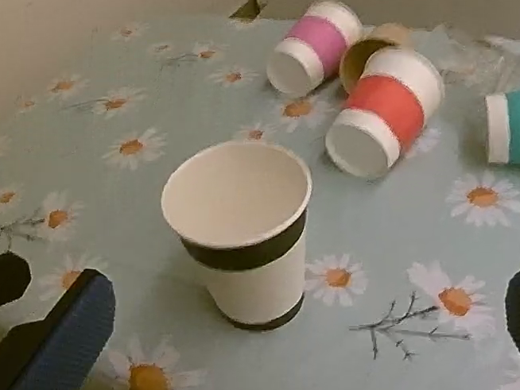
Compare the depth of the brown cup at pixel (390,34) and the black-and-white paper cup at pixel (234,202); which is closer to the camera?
The black-and-white paper cup.
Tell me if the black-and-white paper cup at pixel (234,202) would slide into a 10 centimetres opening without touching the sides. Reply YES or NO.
YES.
